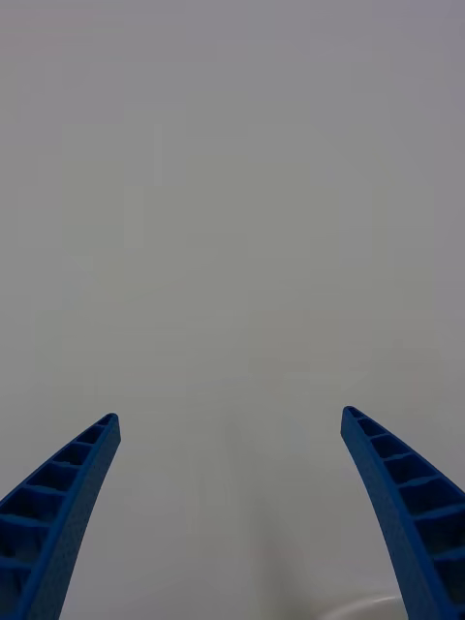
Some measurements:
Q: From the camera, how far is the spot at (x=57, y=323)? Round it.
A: 27 cm or so.
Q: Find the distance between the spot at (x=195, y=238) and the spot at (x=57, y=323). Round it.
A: 12 cm
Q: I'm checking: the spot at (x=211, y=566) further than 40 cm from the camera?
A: no
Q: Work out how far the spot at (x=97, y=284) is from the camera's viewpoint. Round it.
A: 27 cm from the camera.
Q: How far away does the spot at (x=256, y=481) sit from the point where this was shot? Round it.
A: 25 cm, roughly.
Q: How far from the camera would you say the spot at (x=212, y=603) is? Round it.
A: About 24 cm from the camera.
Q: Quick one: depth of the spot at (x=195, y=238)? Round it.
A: 27 cm from the camera.
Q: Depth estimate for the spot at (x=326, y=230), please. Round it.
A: Close to 26 cm.
